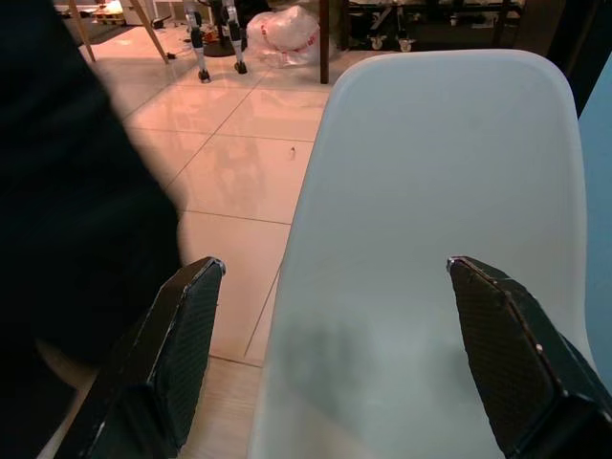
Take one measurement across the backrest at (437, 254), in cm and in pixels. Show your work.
Physical span ≈ 31.3 cm
Opposite edges: (284, 254), (586, 254)
Span in the image = 586 - 284 = 302 px
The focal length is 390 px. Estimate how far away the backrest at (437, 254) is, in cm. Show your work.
Distance = focal length × physical span / span in the image = 390 × 31.3 / 302 = 40.4 cm
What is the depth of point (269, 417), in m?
0.441
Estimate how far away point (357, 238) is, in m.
0.444
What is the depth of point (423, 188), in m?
0.418
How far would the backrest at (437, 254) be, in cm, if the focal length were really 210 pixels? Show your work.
Distance = focal length × physical span / span in the image = 210 × 31.3 / 302 = 21.8 cm
